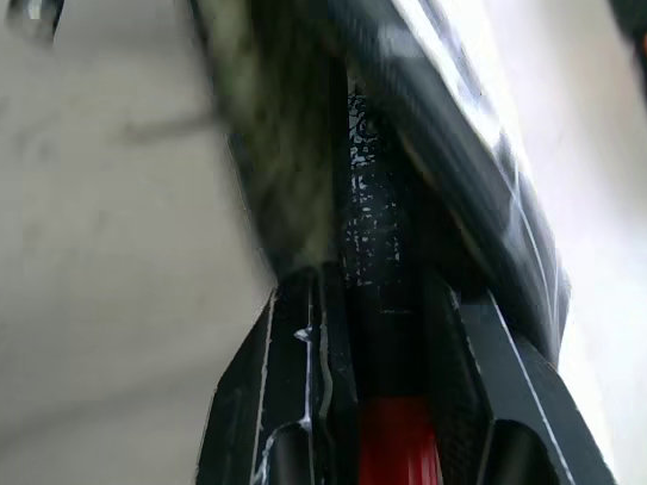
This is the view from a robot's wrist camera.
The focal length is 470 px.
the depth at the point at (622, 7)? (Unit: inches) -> 10.1
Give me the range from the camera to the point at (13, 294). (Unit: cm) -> 13.4
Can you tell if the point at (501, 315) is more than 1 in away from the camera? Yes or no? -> yes
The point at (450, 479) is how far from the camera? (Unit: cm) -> 6.7
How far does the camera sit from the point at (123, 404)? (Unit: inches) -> 5.6
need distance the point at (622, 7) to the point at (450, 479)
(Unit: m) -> 0.293
